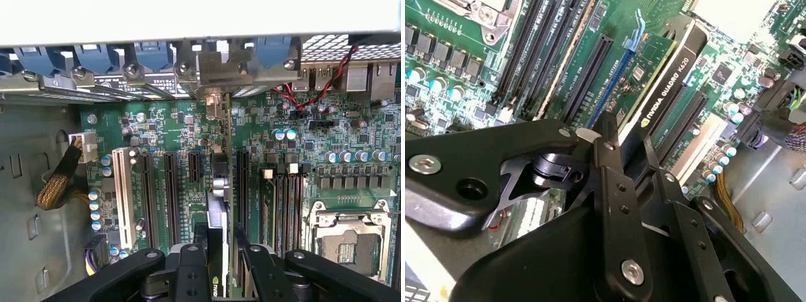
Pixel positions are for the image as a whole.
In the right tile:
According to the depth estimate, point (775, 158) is 19.8 centimeters from the camera.
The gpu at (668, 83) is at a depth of 14.2 centimeters.
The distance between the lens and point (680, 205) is 10.1 centimeters.
